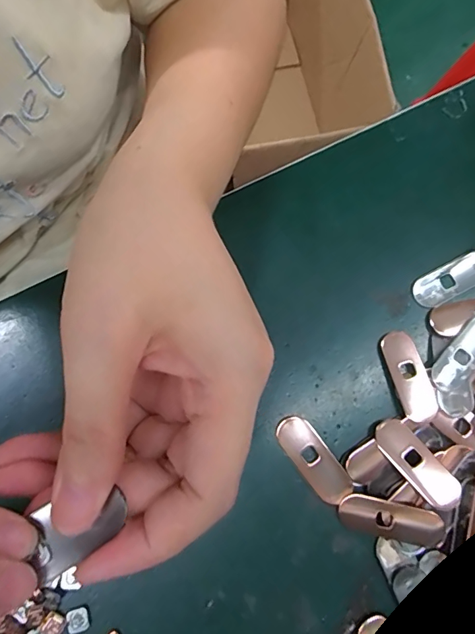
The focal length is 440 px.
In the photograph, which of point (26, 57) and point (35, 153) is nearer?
point (26, 57)

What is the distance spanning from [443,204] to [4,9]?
0.241 meters

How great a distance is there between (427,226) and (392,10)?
3.913 ft

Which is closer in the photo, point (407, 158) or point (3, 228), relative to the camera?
point (3, 228)

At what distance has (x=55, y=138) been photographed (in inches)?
8.18

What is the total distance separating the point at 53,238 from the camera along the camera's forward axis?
298 mm

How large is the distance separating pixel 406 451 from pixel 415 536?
42 millimetres

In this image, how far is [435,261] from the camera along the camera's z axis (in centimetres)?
26.0

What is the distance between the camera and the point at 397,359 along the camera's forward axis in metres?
0.244

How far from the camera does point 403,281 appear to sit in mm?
257

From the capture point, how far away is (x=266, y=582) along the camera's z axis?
222 mm

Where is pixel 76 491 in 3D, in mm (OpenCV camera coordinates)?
(-45, 49, 124)

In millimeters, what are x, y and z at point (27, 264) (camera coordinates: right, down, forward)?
(-139, -35, 291)

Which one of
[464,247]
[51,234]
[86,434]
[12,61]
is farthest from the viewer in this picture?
[51,234]

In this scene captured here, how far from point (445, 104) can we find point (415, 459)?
0.219 meters

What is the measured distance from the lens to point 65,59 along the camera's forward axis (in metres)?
0.187

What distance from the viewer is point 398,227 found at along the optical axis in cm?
26.5

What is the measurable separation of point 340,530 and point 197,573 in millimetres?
76

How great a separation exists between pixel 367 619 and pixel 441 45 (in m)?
1.284

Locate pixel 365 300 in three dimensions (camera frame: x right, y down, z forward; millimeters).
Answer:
(74, -9, 256)

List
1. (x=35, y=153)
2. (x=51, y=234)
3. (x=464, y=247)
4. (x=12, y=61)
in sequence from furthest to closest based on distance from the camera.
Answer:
(x=51, y=234) → (x=464, y=247) → (x=35, y=153) → (x=12, y=61)

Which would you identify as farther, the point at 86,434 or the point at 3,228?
the point at 3,228

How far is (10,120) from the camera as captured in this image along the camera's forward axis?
18.7 centimetres
